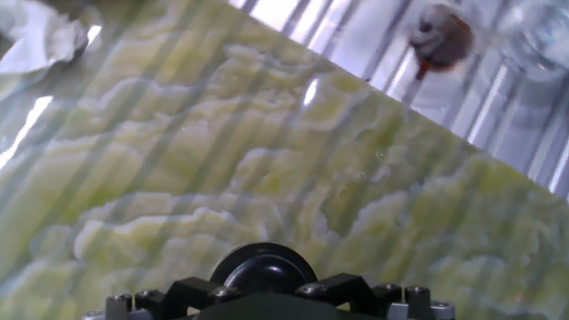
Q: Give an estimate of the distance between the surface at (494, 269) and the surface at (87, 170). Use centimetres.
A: That's roughly 33.5 centimetres.
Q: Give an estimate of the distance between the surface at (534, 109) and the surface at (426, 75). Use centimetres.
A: That's roughly 9.9 centimetres.
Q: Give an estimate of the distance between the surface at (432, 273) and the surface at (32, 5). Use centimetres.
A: That's roughly 38.0 centimetres.
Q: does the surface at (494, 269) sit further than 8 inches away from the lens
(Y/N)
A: Y.
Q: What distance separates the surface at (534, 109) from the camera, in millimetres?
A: Roughly 405 millimetres.
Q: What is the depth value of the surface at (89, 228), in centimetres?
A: Close to 35.0 centimetres.
